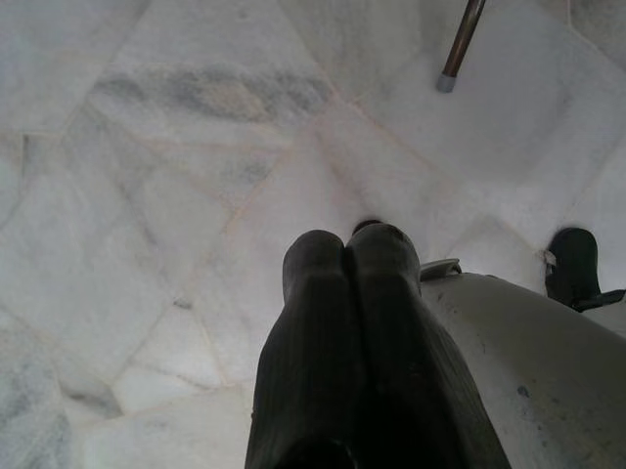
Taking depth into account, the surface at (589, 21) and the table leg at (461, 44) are 7.8 inches apart.
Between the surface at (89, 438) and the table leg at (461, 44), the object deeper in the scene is the surface at (89, 438).
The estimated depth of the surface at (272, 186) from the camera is 24.4 inches.
